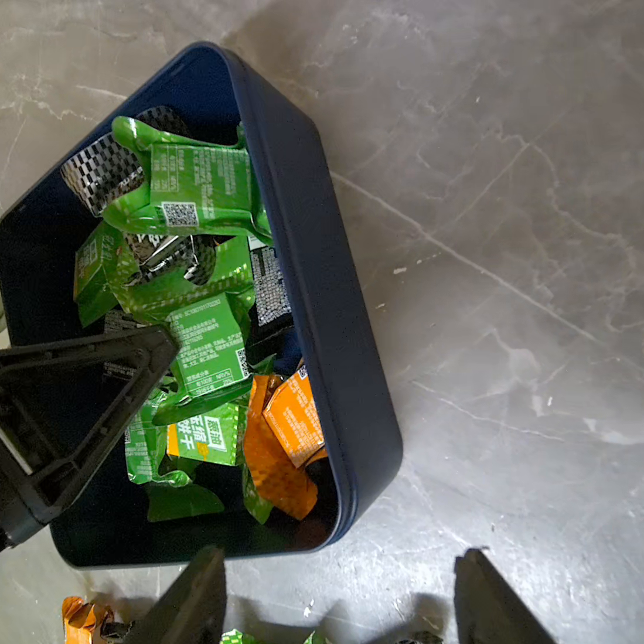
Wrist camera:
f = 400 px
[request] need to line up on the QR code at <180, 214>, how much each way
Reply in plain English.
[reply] 7 centimetres to the left and 6 centimetres up in the tool frame.
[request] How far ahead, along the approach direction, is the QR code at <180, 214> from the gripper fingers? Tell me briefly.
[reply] Around 12 centimetres forward.
